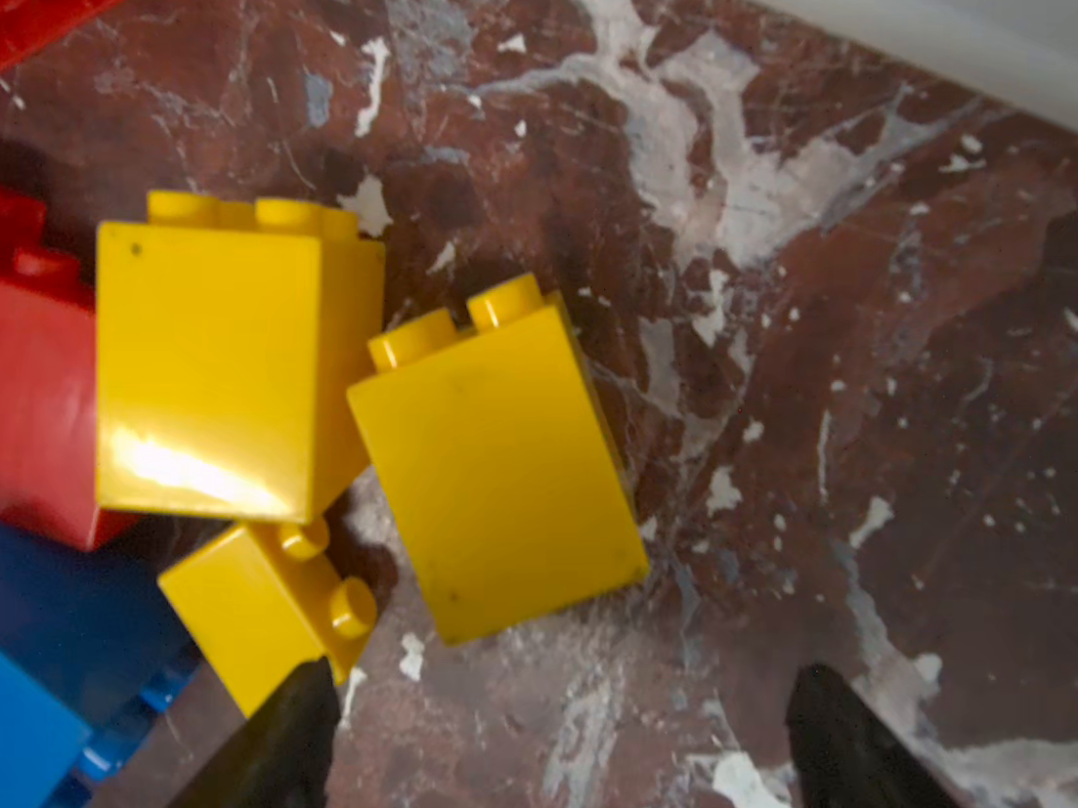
To bring the tall yellow brick at pixel <497, 456> horizontally closer to the small yellow brick at pixel <263, 608>, is moving it rightward in the image the wrong way? -> yes
To get the small yellow brick at pixel <263, 608> sliding away from the tall yellow brick at pixel <497, 456>, which side of it do I hit, right or left, camera view? -> right
Scrolling through this picture from its lower end, which of the tall yellow brick at pixel <497, 456> or the small yellow brick at pixel <263, 608> do you come across first? -> the small yellow brick
